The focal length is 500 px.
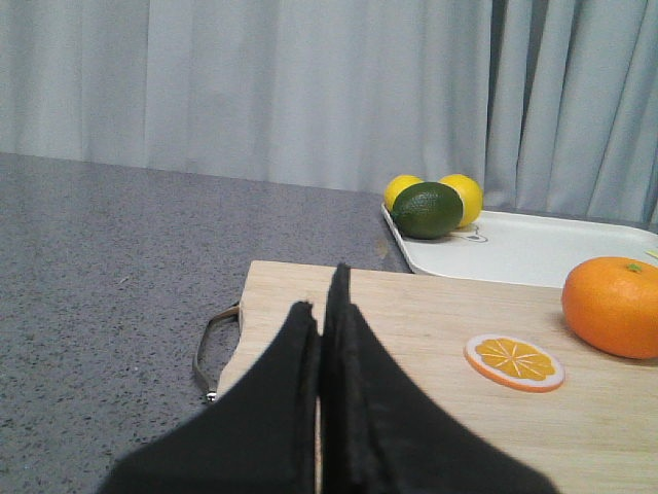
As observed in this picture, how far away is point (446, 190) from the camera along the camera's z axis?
564 millimetres

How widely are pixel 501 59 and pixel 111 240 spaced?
58.0cm

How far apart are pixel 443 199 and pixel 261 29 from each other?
1.181 ft

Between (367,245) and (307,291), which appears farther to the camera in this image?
(367,245)

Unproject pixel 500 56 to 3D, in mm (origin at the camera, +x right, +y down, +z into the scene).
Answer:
(246, -242, 733)

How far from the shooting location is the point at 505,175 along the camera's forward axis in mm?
793

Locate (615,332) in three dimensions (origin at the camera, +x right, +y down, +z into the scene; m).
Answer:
(0.182, 0.069, 0.325)

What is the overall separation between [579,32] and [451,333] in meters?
0.602

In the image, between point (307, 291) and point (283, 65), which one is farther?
point (283, 65)

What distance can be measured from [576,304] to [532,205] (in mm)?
507

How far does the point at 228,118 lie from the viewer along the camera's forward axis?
2.427 feet

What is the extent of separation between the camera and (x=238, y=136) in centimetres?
75.0

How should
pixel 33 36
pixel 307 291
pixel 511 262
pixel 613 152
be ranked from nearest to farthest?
pixel 307 291, pixel 511 262, pixel 33 36, pixel 613 152

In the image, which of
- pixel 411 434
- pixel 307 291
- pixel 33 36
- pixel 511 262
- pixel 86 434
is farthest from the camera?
pixel 33 36

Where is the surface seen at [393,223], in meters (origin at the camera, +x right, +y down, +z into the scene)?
(0.073, 0.000, 0.575)

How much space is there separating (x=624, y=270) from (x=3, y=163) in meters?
0.744

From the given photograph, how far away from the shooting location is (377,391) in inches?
3.14

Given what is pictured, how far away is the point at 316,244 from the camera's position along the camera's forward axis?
52.3cm

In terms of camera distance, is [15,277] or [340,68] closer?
[15,277]

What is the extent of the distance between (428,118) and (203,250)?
17.12 inches

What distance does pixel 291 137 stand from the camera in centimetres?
75.6

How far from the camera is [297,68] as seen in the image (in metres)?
0.723

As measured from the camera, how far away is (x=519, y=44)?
2.373 ft
